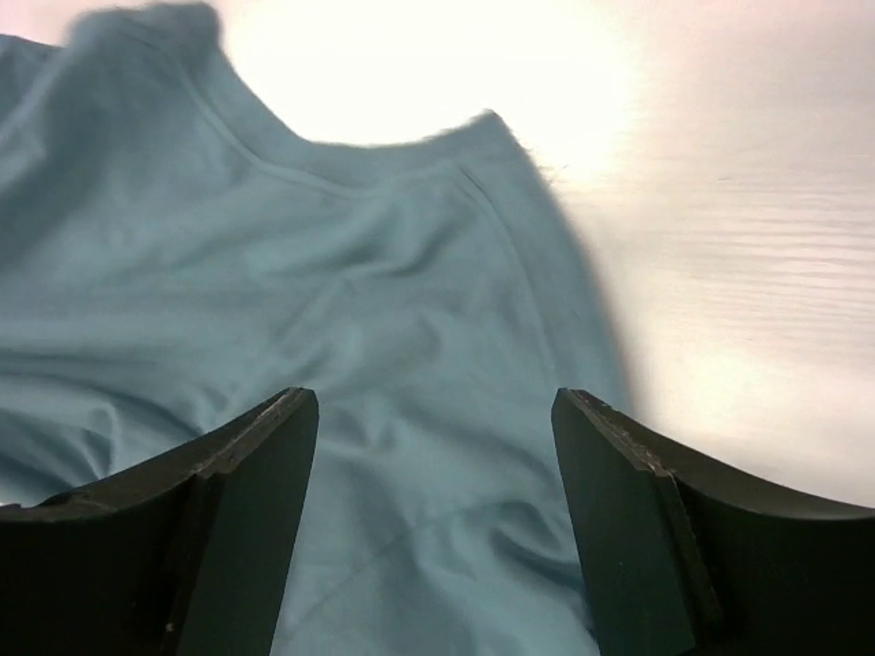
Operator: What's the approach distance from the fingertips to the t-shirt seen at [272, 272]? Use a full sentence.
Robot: Moving straight along its axis, the tool tip reaches the level of the t-shirt seen at [272, 272] after 0.126 m.
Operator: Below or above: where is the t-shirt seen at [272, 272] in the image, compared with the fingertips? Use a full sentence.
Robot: In the image, the t-shirt seen at [272, 272] is above the fingertips.
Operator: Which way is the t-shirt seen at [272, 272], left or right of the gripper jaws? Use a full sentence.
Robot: Compared with the jaws, the t-shirt seen at [272, 272] is off to the left.
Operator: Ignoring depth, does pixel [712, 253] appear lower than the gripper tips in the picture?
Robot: No.
